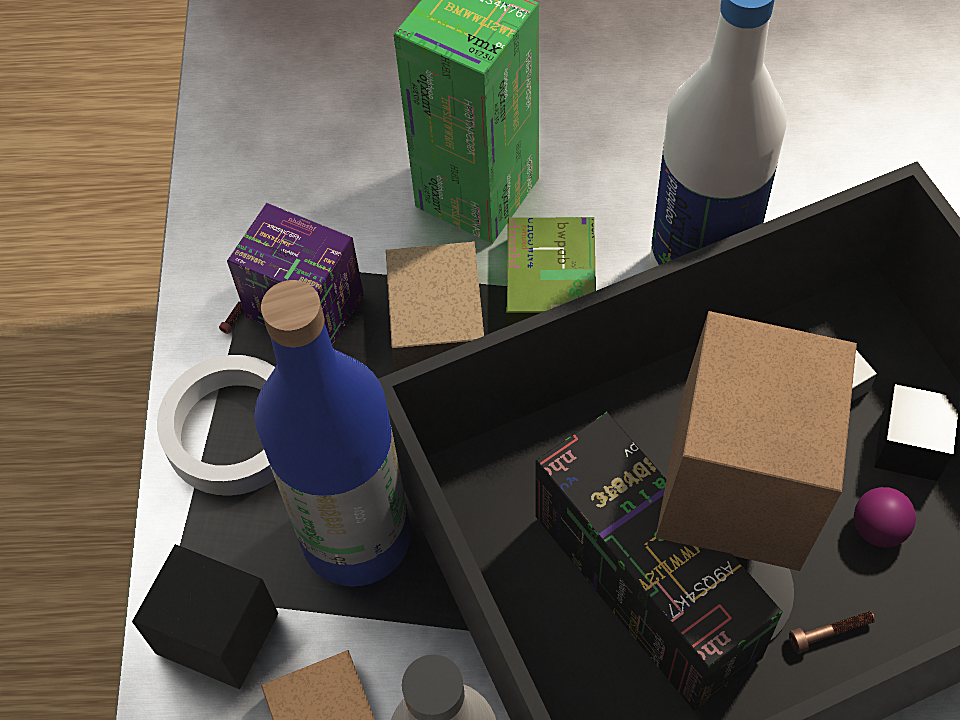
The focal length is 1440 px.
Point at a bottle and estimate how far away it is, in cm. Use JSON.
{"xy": [330, 445], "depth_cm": 80.3}
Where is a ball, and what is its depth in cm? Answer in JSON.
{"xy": [884, 517], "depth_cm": 94.2}
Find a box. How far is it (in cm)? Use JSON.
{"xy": [759, 441], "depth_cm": 80.6}
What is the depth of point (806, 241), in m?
0.993
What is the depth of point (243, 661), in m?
0.929
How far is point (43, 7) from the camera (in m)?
2.074
